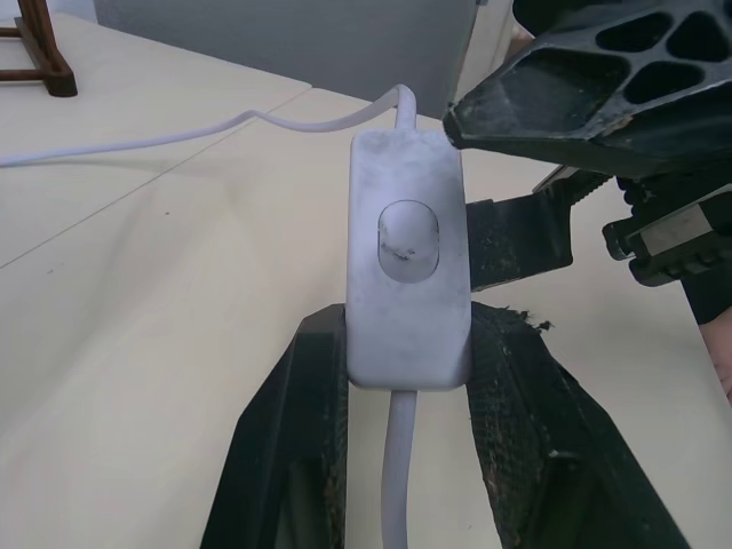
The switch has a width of 1.2 cm.
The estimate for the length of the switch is 1.7 cm.
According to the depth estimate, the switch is 8.9 cm from the camera.
